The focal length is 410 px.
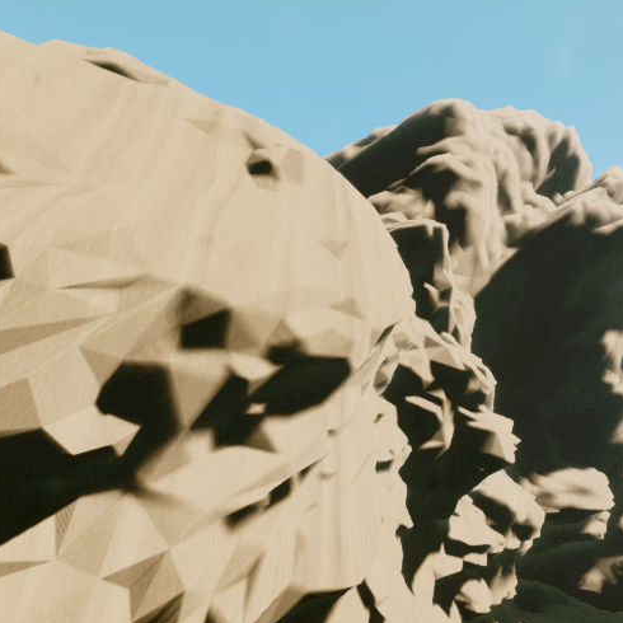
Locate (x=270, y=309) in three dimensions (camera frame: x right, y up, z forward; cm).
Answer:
(-63, 5, 636)

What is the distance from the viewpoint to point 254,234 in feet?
24.2

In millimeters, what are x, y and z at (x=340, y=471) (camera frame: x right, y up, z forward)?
(574, -3077, 8196)

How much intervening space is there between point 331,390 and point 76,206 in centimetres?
522

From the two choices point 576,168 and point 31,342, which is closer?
point 31,342

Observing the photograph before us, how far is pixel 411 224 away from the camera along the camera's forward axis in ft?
52.5

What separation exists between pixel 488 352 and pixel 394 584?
69.7ft

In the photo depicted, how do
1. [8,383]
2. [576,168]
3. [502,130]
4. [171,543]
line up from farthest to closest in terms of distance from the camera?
1. [576,168]
2. [502,130]
3. [171,543]
4. [8,383]

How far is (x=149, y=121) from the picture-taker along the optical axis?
8.56 metres

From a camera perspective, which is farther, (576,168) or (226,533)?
(576,168)

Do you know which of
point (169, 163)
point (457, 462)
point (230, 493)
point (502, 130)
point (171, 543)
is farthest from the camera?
point (502, 130)

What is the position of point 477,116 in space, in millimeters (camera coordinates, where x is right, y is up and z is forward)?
(11565, 13616, 27033)

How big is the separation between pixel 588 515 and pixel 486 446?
790 inches

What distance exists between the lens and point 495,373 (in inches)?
1148

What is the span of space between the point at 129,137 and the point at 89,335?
4.73 meters

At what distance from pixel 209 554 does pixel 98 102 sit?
28.3ft

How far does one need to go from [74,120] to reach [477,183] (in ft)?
73.6

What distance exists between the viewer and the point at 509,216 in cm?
2721

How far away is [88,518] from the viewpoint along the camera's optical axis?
17.9 feet

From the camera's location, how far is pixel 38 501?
5.32m

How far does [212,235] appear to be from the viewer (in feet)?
21.8

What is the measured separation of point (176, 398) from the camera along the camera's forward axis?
18.9 feet

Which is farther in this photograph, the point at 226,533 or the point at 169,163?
the point at 169,163
